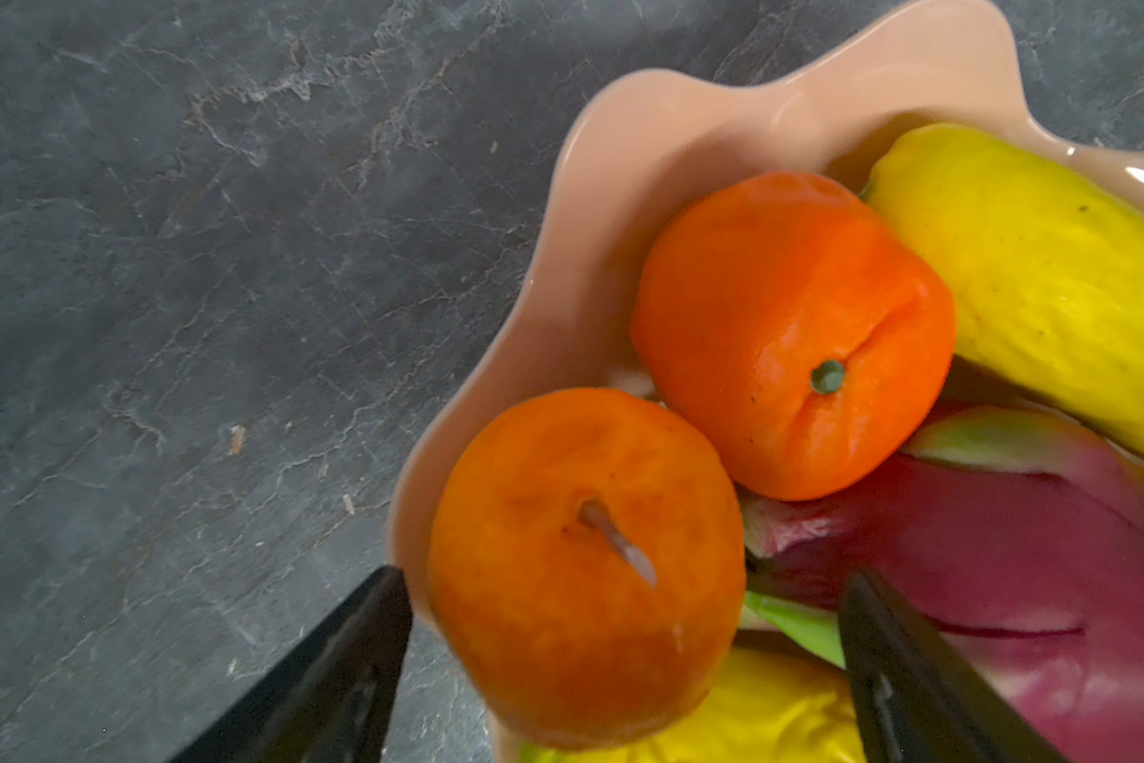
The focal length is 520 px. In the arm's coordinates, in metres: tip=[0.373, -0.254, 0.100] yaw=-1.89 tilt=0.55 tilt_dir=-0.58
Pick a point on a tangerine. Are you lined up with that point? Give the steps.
Tangerine: pixel (562, 627)
Spot straight below the gripper: (615, 605)
Offset right in the picture ≈ -0.010 m
Offset up in the picture ≈ 0.003 m
Picture right, in the arm's axes = (cos(yaw), sin(yaw)) = (cos(-1.89), sin(-1.89)) = (-0.314, -0.949)
Picture up, in the arm's axes = (-sin(yaw), cos(yaw)) = (0.949, -0.314)
Move = offset right * picture right + offset up * picture up = -0.010 * (-0.314, -0.949) + 0.003 * (0.949, -0.314) = (0.006, 0.009) m
New position = tip + move = (0.373, -0.254) + (0.006, 0.009) = (0.379, -0.245) m
Length of the move = sqrt(0.006^2 + 0.009^2) = 0.011 m
Lined up (within 0.02 m)? 0.011 < 0.02, so yes
